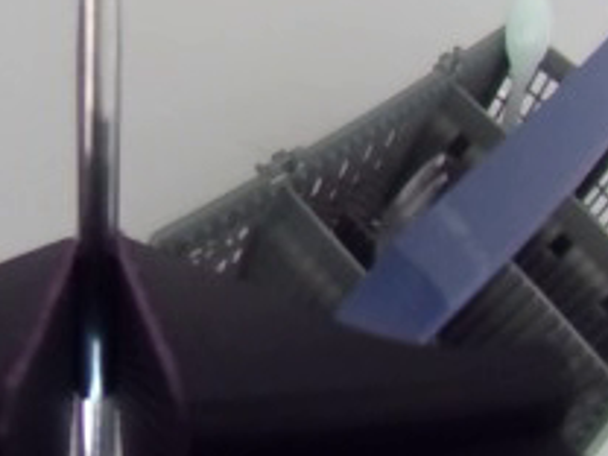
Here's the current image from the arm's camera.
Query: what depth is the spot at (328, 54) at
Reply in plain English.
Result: In this image, the depth of the spot at (328, 54) is roughly 443 mm.
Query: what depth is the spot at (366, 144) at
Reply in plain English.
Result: In this image, the depth of the spot at (366, 144) is roughly 264 mm.
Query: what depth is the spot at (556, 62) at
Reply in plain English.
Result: In this image, the depth of the spot at (556, 62) is roughly 305 mm.
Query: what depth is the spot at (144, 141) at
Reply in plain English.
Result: In this image, the depth of the spot at (144, 141) is roughly 371 mm.
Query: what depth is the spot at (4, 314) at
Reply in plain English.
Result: In this image, the depth of the spot at (4, 314) is roughly 60 mm.
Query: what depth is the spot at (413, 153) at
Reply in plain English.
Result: In this image, the depth of the spot at (413, 153) is roughly 309 mm.
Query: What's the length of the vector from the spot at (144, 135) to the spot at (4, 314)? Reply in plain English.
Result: Measured point to point, the spot at (144, 135) and the spot at (4, 314) are 326 mm apart.
